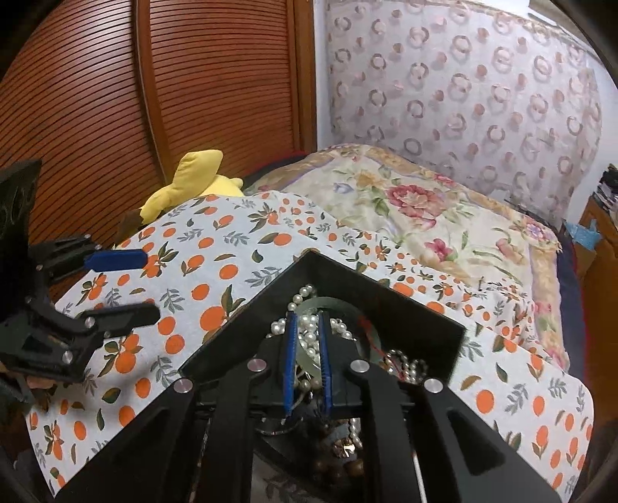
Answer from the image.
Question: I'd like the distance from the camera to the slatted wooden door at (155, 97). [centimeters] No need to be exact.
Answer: 50

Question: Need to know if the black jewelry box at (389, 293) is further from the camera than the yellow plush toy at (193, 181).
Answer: no

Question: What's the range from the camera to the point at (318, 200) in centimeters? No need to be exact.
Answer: 83

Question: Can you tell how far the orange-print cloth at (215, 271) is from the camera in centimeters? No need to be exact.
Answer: 25

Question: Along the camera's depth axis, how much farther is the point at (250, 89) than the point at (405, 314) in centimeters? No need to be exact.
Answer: 63

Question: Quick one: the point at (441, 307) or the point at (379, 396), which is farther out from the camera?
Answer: point at (441, 307)

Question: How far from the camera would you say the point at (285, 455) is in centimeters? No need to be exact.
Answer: 12

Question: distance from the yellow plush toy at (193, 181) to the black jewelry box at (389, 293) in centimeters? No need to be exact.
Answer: 51

